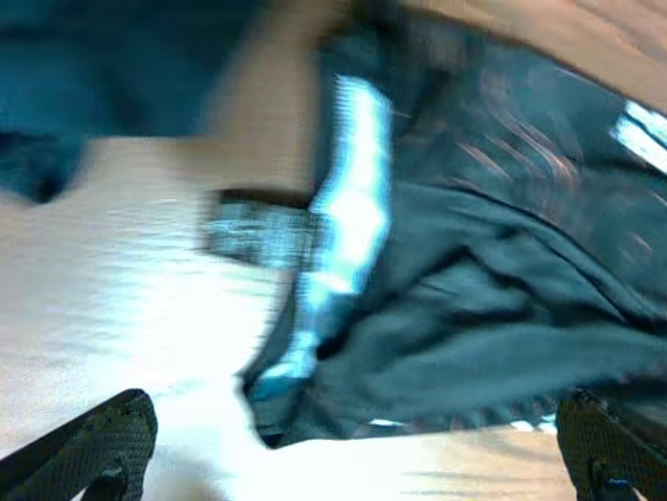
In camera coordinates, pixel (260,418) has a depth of 23.3cm.
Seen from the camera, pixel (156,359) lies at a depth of 22.5cm.
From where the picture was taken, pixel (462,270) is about 22.7cm away.
